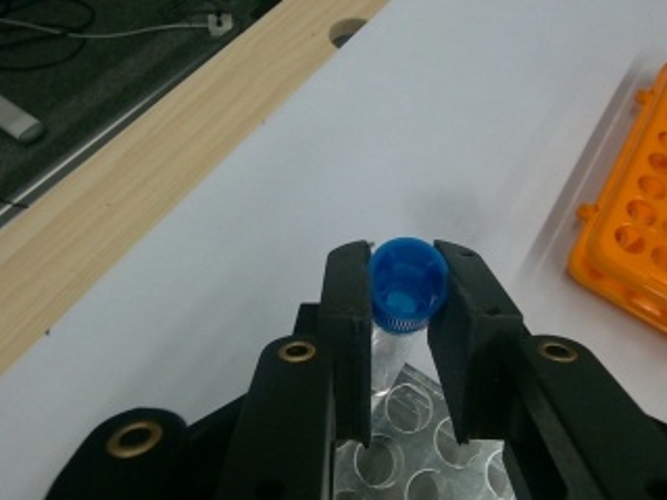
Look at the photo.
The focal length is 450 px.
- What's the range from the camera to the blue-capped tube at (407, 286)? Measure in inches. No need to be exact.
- About 4 in.
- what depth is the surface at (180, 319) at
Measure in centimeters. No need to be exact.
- About 28 cm.
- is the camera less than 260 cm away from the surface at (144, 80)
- Yes.
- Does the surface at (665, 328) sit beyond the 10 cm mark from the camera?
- Yes.
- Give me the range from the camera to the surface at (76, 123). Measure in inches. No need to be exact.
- About 47 in.
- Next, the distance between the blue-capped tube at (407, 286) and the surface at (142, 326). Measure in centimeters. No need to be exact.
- About 23 cm.
